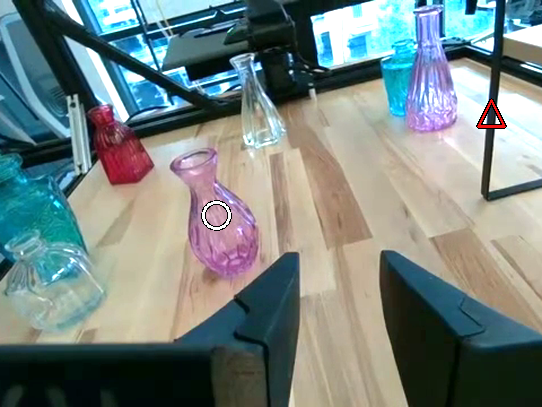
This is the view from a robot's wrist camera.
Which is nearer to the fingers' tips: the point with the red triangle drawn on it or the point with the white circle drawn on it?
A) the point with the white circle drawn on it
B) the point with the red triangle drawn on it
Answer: A) the point with the white circle drawn on it
